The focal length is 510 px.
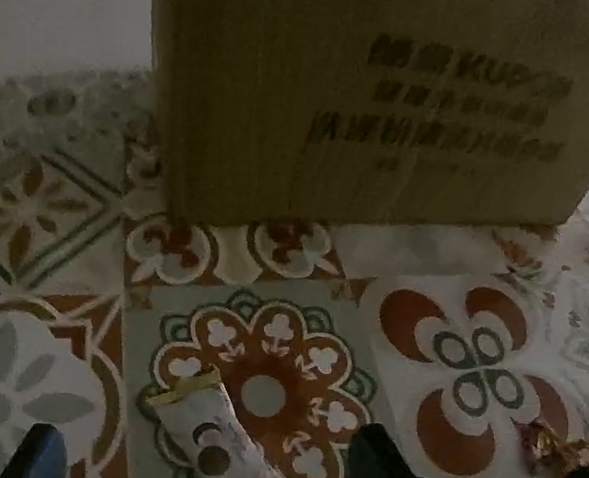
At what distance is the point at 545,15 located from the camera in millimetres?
166

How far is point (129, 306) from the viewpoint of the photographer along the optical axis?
179 mm

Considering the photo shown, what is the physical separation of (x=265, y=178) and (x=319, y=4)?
0.075 meters

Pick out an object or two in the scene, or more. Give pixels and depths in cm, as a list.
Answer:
- snack bar [224, 460]: 13.5 cm

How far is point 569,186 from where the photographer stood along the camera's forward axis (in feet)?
0.803

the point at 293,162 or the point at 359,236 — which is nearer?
the point at 293,162

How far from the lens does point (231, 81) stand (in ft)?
0.539

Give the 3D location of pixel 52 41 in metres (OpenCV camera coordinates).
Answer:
(-0.178, -0.158, 0.336)

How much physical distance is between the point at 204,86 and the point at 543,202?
0.619 feet

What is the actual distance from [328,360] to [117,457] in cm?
8.1

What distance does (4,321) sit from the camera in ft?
0.532

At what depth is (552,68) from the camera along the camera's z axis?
0.185 meters

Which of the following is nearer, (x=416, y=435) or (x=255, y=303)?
(x=416, y=435)

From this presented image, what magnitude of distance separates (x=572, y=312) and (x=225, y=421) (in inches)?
7.23

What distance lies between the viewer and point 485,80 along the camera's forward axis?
18.4 centimetres

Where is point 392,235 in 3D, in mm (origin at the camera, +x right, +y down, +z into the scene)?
(46, -2, 236)

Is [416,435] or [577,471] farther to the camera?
[416,435]

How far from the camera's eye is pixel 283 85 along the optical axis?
0.560 feet
